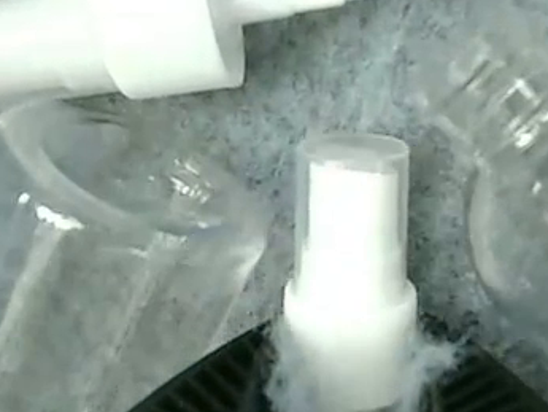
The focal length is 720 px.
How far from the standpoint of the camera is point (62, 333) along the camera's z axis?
0.146 m

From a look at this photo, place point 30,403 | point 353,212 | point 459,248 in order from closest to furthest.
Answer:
point 353,212, point 459,248, point 30,403

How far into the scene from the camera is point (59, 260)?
0.141 m

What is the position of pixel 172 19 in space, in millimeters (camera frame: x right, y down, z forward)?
(-14, -26, 101)

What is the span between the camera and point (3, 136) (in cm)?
13.4

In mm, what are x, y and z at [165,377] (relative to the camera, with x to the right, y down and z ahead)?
(-22, 35, 146)

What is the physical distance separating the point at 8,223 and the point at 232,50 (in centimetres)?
6.0

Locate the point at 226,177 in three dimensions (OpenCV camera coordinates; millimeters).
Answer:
(-9, -5, 131)

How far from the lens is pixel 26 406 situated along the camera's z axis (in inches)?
6.04

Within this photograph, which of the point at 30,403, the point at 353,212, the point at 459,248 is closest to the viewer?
the point at 353,212

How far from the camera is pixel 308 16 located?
120 mm

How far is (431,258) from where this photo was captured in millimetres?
129

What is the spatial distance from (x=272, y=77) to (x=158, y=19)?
1.09 inches

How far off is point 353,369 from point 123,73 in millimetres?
57

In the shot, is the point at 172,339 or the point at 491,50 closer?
the point at 491,50

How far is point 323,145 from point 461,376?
43 millimetres

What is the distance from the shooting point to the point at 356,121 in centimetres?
12.4

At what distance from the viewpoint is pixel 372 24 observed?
0.389 ft

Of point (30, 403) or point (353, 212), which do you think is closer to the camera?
point (353, 212)

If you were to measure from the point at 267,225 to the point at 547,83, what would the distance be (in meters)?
0.054

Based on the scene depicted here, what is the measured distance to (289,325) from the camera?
0.379 ft

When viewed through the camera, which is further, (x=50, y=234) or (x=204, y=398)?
(x=50, y=234)
